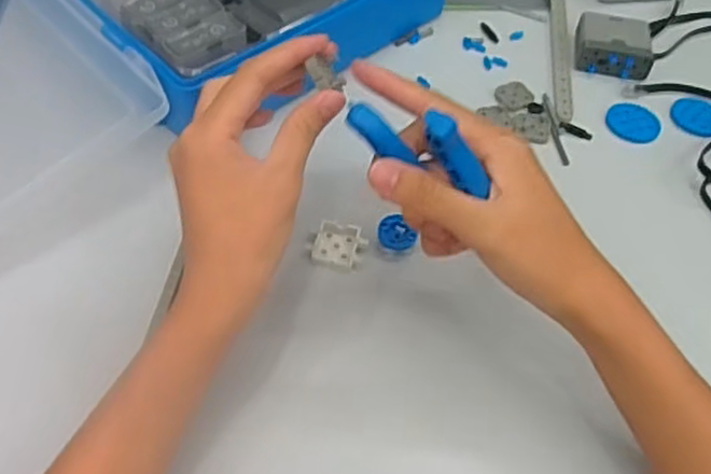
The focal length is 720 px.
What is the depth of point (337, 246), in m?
0.439
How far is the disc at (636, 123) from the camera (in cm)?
53.8
